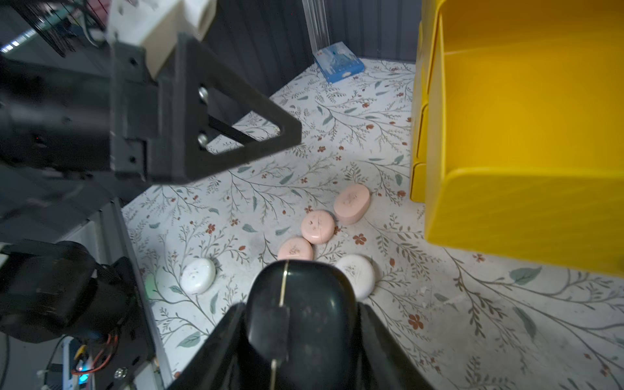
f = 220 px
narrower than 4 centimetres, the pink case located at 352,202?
Nope.

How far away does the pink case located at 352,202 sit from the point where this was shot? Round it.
It's about 31 centimetres away.

